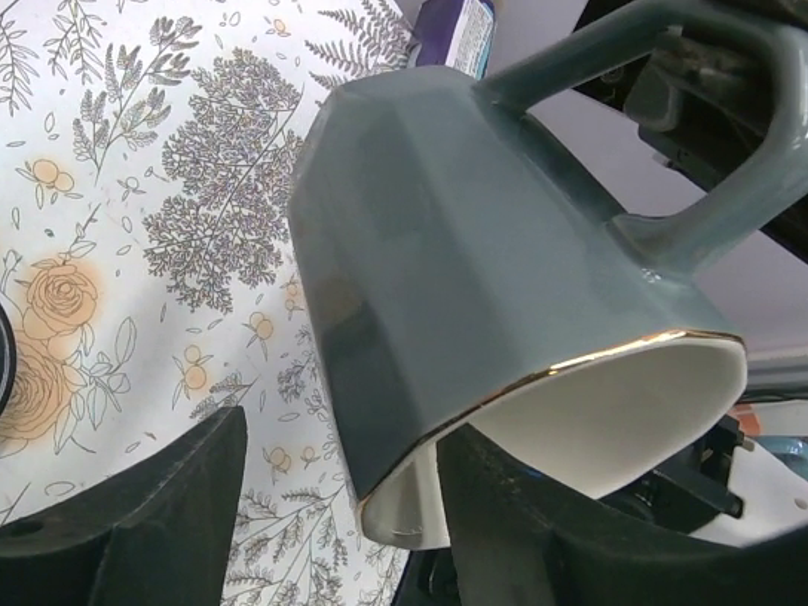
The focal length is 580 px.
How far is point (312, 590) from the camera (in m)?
0.30
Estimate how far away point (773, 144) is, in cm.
8.2
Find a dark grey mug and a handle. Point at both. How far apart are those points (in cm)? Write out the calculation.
Dark grey mug: at (486, 291), depth ≈ 9.5 cm
Handle: at (790, 162), depth ≈ 8.1 cm
Offset in the image plane ≈ 4.3 cm
Depth offset = 9.5 − 8.1 = 1.4 cm
Distance = √(offset in the image plane² + depth offset²) = √(4.3² + 1.4²) = 4.5 cm
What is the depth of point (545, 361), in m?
0.09
